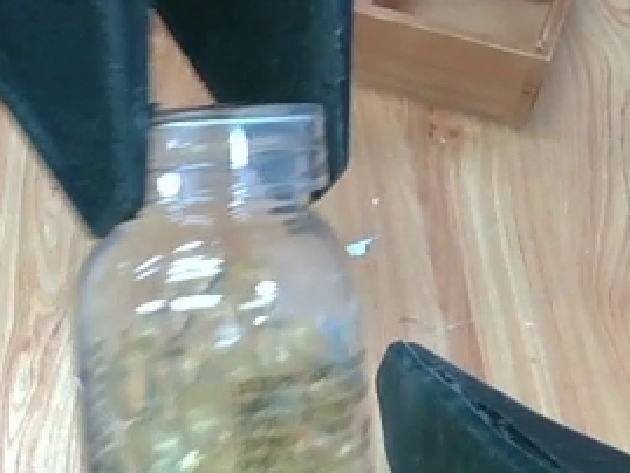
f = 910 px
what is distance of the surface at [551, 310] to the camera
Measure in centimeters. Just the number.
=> 42.3
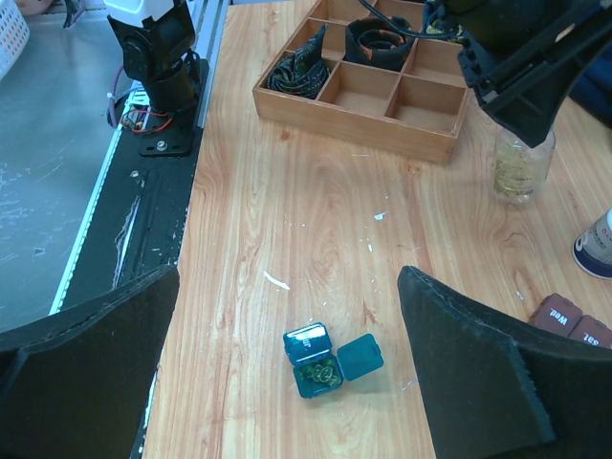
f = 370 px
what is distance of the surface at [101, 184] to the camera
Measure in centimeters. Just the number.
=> 47.3
